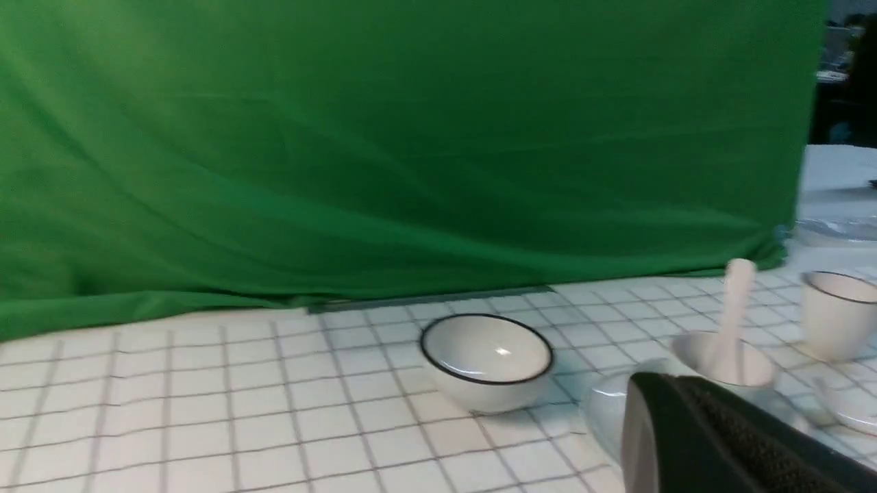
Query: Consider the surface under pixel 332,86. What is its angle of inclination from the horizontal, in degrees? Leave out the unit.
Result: 90
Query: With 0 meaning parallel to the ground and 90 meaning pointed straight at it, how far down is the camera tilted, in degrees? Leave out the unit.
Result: 22
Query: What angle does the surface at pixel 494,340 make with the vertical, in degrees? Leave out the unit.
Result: 44
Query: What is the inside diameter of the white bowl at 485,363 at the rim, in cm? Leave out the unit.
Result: 10.1
